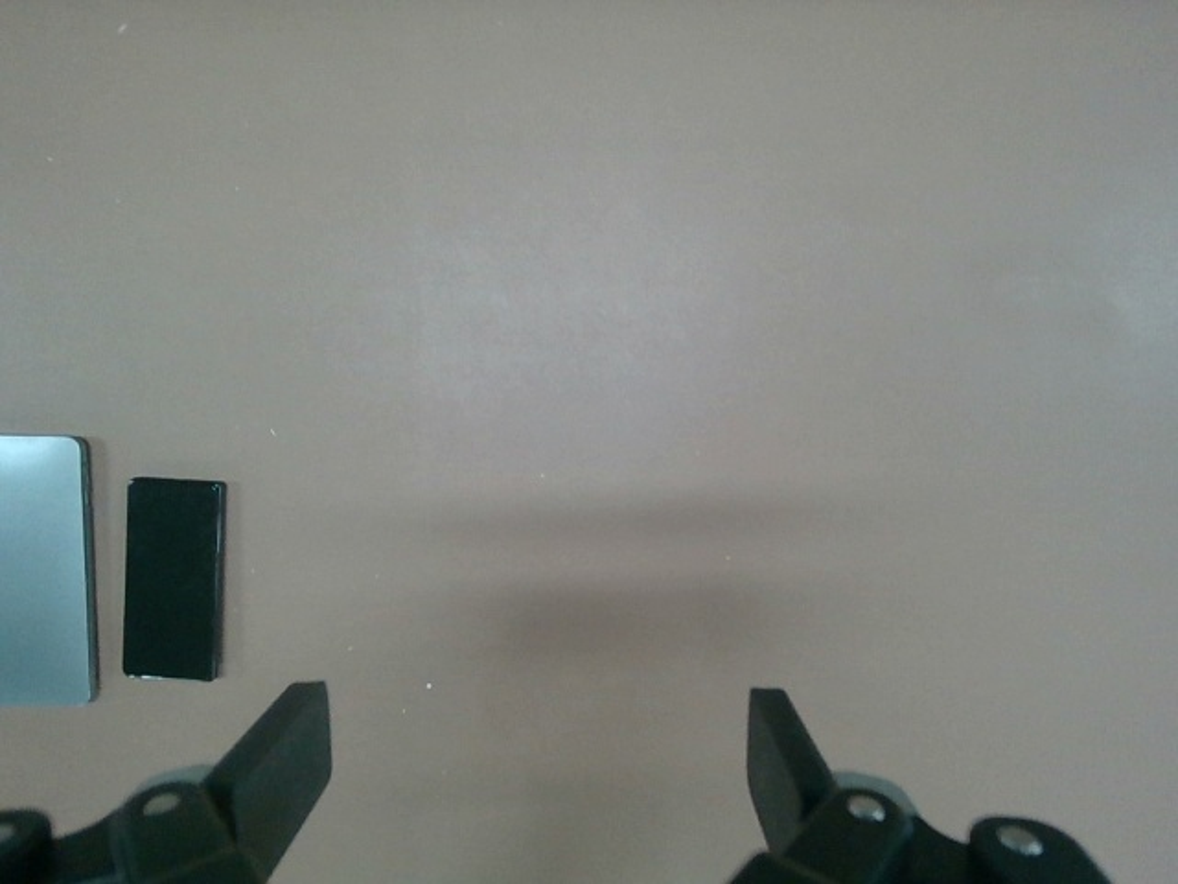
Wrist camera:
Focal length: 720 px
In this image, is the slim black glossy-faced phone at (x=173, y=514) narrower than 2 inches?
no
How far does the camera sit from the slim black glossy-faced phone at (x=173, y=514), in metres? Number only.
0.54
